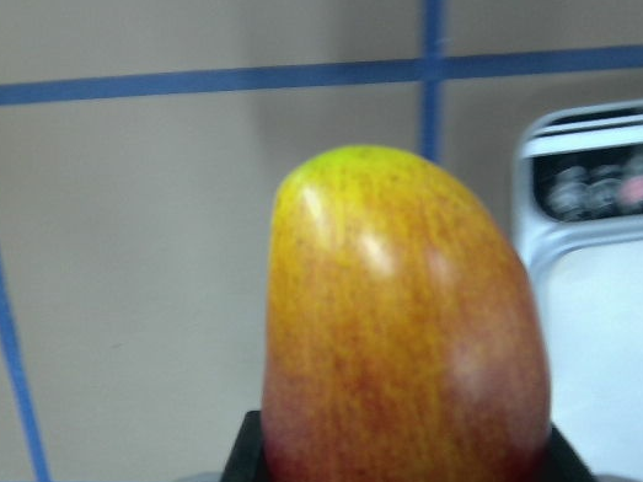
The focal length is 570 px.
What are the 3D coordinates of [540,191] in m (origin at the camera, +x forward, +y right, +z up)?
(0.257, 0.100, 0.023)

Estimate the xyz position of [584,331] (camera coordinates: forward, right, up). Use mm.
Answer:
(258, 121, -42)

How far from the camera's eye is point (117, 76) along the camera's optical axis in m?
0.278

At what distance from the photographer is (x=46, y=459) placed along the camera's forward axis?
13.56 inches

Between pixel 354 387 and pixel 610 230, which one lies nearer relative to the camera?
pixel 354 387

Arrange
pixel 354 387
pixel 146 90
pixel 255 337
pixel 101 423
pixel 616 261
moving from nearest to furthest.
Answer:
pixel 354 387 < pixel 616 261 < pixel 146 90 < pixel 255 337 < pixel 101 423

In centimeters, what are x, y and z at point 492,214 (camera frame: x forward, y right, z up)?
(28.2, 8.5, 1.3)

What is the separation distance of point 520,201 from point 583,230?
3.0 centimetres

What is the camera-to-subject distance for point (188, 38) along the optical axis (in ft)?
0.888

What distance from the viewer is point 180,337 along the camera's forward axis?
1.029ft

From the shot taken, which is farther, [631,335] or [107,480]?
[107,480]

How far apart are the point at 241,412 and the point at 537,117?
222 mm

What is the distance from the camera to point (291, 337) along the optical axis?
0.113 m

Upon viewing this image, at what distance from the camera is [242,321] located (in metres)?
0.308

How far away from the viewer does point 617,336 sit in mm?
257

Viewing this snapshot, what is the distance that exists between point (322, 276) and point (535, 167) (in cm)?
17.9

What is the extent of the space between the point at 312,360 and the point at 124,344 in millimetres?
236

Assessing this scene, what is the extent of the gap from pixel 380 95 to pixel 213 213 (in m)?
0.102

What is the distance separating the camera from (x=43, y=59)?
0.279 meters

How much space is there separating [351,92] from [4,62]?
0.167 m

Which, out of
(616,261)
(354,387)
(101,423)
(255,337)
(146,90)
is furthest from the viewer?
(101,423)

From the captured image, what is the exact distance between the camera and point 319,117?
0.276 m

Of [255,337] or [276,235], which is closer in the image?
[276,235]
